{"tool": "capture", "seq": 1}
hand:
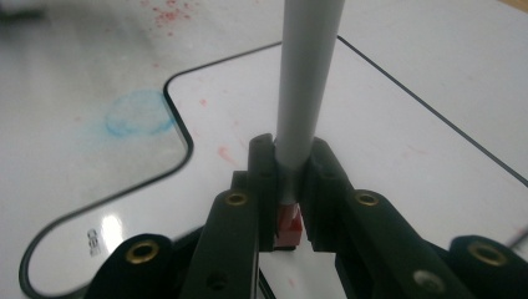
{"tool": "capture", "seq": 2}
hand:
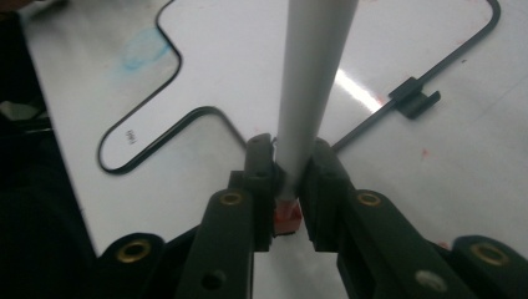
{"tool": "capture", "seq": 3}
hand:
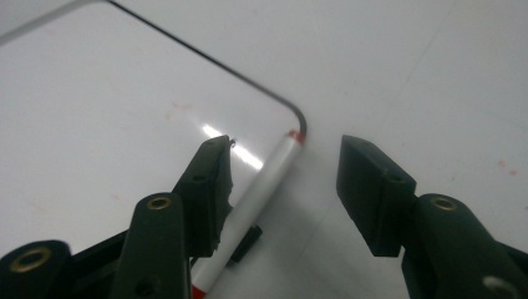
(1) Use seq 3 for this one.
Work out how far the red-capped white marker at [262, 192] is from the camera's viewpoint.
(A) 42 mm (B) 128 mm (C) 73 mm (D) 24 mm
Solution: B
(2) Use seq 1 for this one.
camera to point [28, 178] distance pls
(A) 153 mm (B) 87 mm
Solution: A
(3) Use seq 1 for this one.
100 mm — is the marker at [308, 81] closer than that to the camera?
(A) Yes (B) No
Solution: A
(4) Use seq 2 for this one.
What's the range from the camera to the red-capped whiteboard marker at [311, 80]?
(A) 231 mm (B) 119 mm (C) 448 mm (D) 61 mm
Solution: D
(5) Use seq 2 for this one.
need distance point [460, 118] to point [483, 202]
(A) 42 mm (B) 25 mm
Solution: A
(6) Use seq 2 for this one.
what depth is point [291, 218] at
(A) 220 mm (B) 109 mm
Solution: B
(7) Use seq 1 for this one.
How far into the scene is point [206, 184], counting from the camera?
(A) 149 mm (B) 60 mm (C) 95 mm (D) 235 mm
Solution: A
